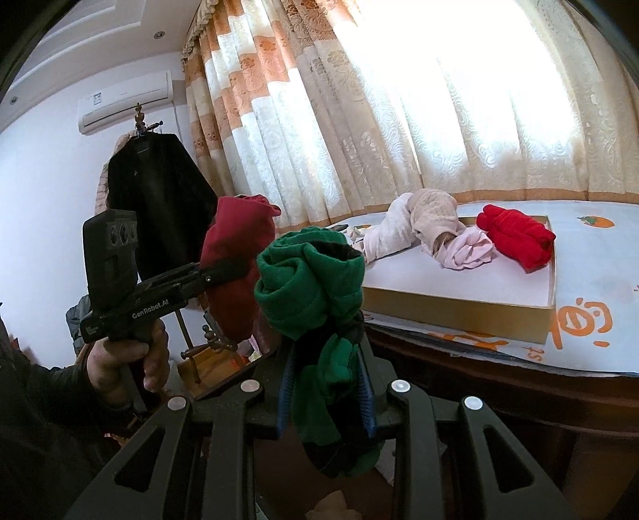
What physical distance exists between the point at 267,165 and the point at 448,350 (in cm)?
118.3

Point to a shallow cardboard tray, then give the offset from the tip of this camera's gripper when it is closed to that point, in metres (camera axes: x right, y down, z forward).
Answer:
[455, 308], offset (0.099, -0.011, 0.034)

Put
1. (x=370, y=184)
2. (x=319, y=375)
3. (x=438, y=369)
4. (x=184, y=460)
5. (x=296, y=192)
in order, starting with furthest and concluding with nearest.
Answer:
(x=296, y=192), (x=370, y=184), (x=438, y=369), (x=319, y=375), (x=184, y=460)

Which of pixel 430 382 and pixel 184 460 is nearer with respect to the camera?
pixel 184 460

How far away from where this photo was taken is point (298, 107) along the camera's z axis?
81.7 centimetres

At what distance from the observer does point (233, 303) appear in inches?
8.32

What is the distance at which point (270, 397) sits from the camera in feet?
0.249

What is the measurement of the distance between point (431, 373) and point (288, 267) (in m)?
0.144

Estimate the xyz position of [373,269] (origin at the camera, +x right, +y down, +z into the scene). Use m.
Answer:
(0.075, -0.009, 0.351)

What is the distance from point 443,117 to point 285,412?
2.347ft

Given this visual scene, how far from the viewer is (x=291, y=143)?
0.911 metres

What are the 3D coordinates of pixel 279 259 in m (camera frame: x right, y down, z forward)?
(-0.018, -0.007, 0.106)

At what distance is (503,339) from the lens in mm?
137

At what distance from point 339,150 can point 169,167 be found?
3.104 feet

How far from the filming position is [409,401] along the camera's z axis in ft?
0.229

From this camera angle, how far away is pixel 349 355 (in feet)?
0.326

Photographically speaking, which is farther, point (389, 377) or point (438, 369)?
point (438, 369)

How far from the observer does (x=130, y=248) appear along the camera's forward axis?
189 millimetres

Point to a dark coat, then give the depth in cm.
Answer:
(160, 200), 104.0 cm
